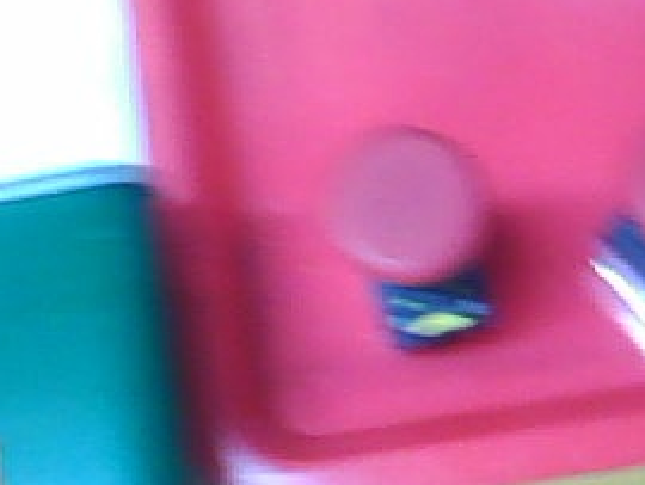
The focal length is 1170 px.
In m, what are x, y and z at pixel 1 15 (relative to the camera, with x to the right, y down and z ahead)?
(-0.106, -0.075, 0.388)

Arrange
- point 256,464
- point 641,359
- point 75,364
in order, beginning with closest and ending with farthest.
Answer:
point 75,364
point 256,464
point 641,359

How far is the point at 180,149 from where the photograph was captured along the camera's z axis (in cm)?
33.5

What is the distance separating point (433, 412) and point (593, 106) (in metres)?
0.105

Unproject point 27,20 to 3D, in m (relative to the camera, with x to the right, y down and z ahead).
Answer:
(-0.097, -0.073, 0.387)

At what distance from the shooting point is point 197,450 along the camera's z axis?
0.956 feet

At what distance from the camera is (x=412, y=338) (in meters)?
0.315

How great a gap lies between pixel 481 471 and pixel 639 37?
147 mm

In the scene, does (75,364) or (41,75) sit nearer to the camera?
(75,364)

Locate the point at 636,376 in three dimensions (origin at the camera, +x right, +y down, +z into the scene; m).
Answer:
(0.088, 0.037, 0.330)

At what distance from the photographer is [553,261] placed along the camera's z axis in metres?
0.343

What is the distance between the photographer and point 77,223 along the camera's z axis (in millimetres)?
288

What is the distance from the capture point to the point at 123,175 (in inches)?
11.45

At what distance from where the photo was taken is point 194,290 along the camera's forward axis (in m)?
0.318

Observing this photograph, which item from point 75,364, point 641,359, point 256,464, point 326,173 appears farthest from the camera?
point 326,173

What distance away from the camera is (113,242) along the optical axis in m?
0.286

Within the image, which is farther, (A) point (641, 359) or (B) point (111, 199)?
(A) point (641, 359)

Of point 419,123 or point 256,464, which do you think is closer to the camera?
point 256,464

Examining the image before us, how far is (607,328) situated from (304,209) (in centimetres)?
9.6

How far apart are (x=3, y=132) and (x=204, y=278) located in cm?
9.8

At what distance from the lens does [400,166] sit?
27.3cm

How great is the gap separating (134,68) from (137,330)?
9.6cm

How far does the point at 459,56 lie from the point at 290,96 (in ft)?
0.179
